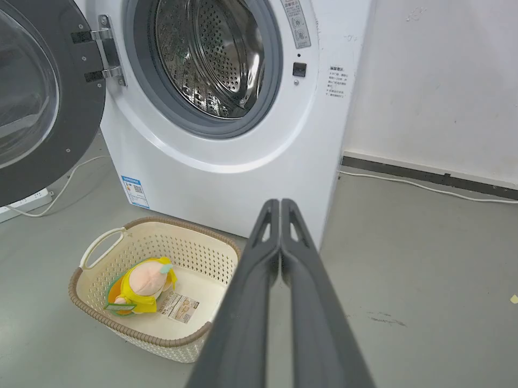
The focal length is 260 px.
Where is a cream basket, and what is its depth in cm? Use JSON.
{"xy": [204, 254], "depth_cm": 62.8}
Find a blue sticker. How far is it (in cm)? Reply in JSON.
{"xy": [132, 184], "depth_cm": 76.9}
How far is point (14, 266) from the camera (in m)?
0.679
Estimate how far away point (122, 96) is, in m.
0.614
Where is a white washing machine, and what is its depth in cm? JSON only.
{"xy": [221, 74], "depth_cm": 88.1}
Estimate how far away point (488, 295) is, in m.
0.651
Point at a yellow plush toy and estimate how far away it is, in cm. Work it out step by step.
Location: (137, 289)
Opposite edges: (127, 271), (156, 304)
Size in pixels = √((156 − 127)² + (304 − 271)²) = 44 px
Physical size ≈ 8.7 cm
Distance = focal length × physical size / size in pixels = 260 × 8.7 / 44 = 51.4 cm
